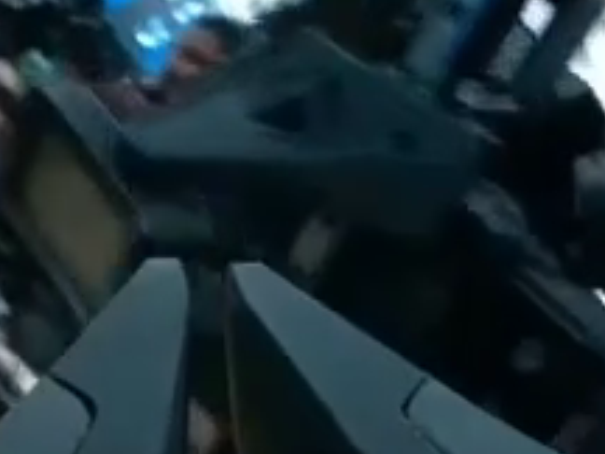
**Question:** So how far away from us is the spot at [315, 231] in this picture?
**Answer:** It's 0.243 meters away.

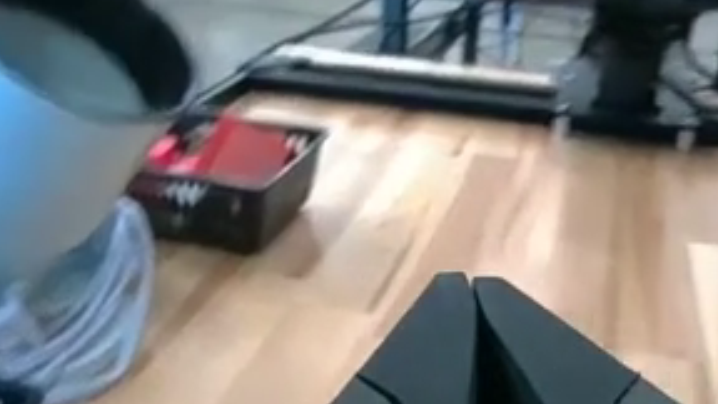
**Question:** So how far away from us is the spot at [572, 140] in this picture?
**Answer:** It's 0.570 meters away.

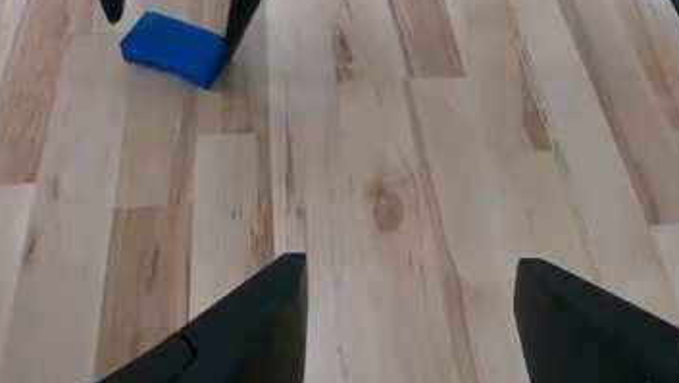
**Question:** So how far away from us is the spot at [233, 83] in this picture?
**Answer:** It's 0.403 meters away.

